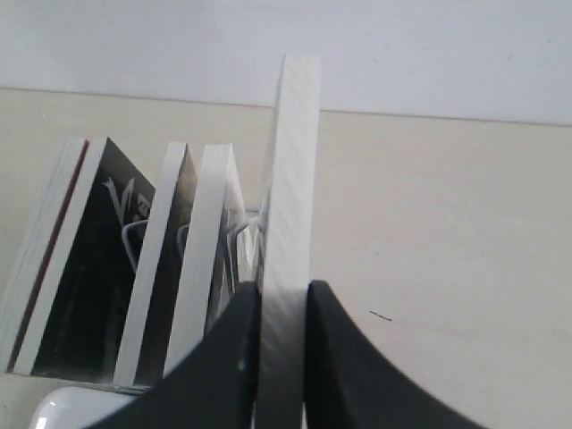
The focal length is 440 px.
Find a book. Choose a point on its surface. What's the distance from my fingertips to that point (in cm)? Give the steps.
Where the fingertips would meet: pixel (282, 312), depth ≈ 12.0 cm
Book: pixel (72, 334), depth ≈ 26.3 cm
Forward = object depth - fingertip depth = 26.3 - 12.0 = 14.3 cm
Right of the fingertips ≈ -12.5 cm
Down from the fingertips ≈ 5.0 cm
Distance = sqrt(forward^2 + right^2 + down^2) = sqrt(14.3^2 + (-12.5)^2 + 5.0^2) = 19.6 cm
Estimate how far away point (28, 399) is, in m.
0.43
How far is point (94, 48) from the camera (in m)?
0.49
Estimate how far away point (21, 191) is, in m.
0.52
